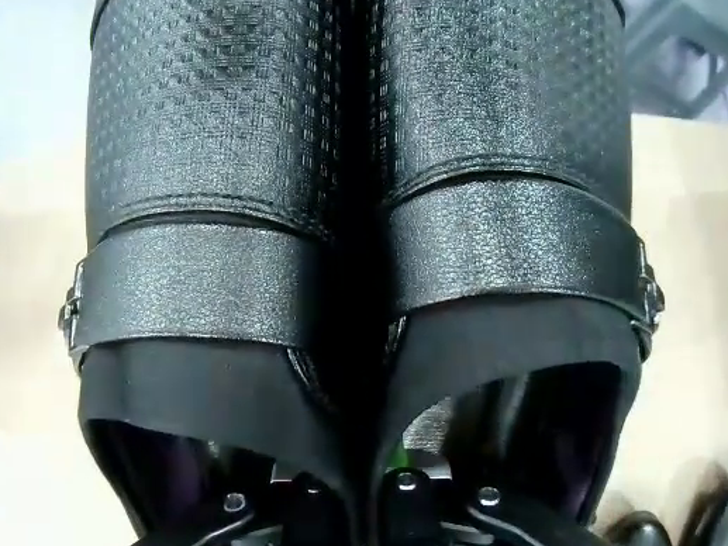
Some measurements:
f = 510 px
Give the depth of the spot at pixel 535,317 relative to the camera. I'd estimate 3.8 inches.
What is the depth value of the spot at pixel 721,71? 35.6 inches, roughly.
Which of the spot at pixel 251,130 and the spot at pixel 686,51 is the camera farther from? Farther: the spot at pixel 686,51
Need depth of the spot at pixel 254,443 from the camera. 3.6 inches, roughly.
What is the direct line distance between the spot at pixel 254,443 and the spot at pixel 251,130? About 2.5 inches.
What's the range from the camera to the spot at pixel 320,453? 3.9 inches, roughly.
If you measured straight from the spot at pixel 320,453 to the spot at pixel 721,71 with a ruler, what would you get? Estimated: 49.8 inches.
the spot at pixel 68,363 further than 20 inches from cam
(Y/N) N
